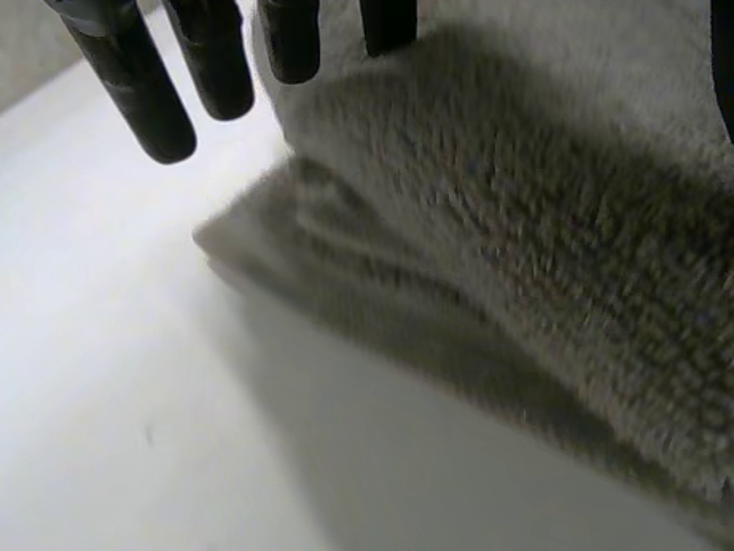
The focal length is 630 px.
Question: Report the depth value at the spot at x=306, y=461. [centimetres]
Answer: 15 cm

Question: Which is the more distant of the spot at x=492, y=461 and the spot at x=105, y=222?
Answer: the spot at x=105, y=222

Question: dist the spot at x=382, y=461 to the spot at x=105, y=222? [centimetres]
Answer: 21 cm

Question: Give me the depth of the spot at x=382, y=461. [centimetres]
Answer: 14 cm

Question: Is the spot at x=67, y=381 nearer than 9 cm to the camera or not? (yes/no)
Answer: no

